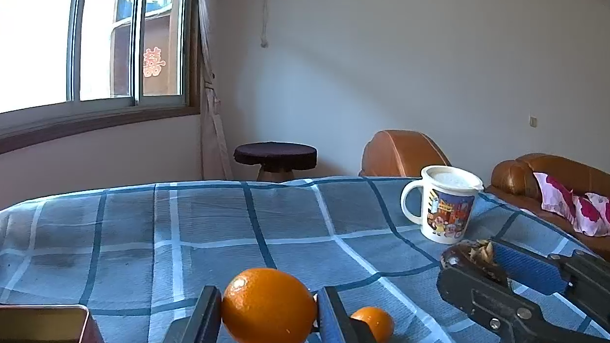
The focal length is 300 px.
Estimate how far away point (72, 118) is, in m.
1.151
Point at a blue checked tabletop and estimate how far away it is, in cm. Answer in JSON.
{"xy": [215, 232], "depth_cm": 37.3}
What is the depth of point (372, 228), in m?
0.425
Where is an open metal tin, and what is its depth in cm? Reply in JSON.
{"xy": [18, 312], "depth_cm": 16.9}
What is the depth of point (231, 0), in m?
2.187
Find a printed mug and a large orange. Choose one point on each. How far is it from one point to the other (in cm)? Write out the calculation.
Printed mug: at (443, 209), depth ≈ 37.2 cm
Large orange: at (268, 311), depth ≈ 10.8 cm
Difference in the image plane ≈ 25.2 cm
Depth difference = 37.2 − 10.8 = 26.4 cm
Straight-line distance = √(difference in the image plane² + depth difference²) = √(25.2² + 26.4²) = 36.5 cm
